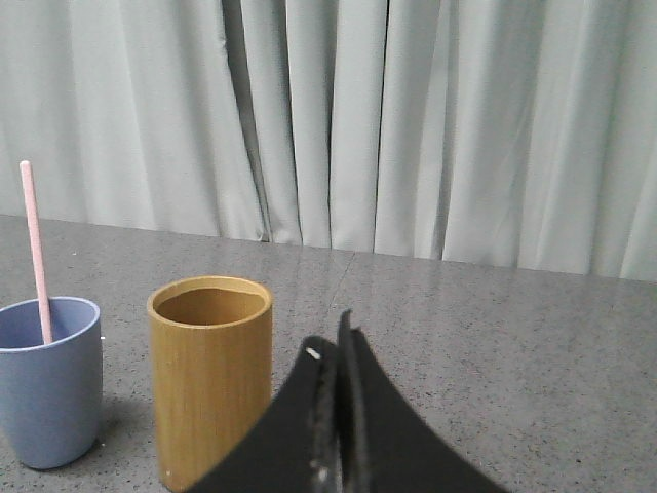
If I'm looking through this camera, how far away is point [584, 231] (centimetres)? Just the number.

73.9

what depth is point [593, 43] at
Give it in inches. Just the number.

26.1

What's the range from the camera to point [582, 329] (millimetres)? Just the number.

596

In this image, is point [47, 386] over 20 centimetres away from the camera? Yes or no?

Yes.

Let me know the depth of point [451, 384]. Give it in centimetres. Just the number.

47.8

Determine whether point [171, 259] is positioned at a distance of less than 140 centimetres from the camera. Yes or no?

Yes.

